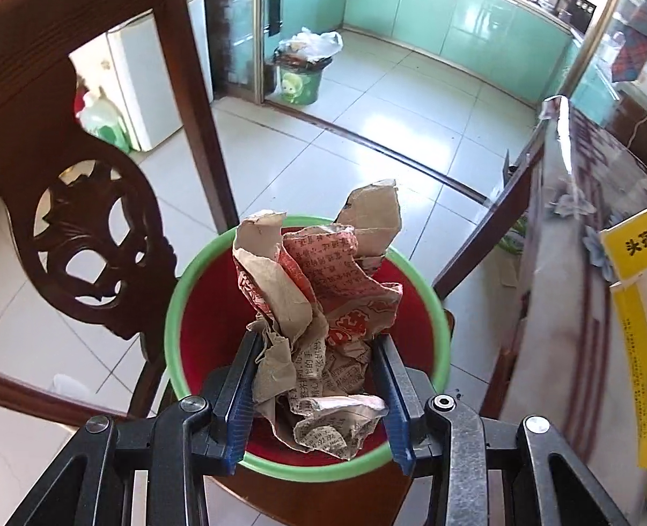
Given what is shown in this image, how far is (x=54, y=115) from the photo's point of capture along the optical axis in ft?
0.57

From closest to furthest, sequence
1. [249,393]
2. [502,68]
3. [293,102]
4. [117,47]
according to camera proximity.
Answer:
[249,393], [117,47], [293,102], [502,68]

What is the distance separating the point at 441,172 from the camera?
1344mm

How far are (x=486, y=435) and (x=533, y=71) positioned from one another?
2.61 m

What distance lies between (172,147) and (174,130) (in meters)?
0.10

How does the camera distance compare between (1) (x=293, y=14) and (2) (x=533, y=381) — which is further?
(1) (x=293, y=14)

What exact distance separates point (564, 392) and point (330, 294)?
20.0 cm

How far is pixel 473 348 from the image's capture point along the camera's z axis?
37.31 inches

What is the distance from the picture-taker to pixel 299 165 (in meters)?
1.28

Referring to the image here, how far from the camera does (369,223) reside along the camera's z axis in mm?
115

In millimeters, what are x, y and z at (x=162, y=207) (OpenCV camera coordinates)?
(-609, -205, 1129)

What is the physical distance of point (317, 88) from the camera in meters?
1.48

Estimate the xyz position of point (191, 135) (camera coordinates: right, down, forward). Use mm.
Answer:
(-156, -150, 347)

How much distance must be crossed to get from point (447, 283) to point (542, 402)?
802 millimetres

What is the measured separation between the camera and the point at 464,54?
75.14 inches

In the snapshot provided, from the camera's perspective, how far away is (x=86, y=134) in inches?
8.34

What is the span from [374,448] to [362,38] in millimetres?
2644

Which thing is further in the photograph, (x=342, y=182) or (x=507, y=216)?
(x=342, y=182)

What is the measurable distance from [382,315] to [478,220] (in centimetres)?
127.9

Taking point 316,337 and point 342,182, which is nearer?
point 316,337

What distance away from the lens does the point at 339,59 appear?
6.018 ft

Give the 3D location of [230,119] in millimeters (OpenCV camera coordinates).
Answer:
(-437, -673, 1407)

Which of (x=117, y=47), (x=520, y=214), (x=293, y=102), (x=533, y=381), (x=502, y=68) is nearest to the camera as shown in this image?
(x=533, y=381)
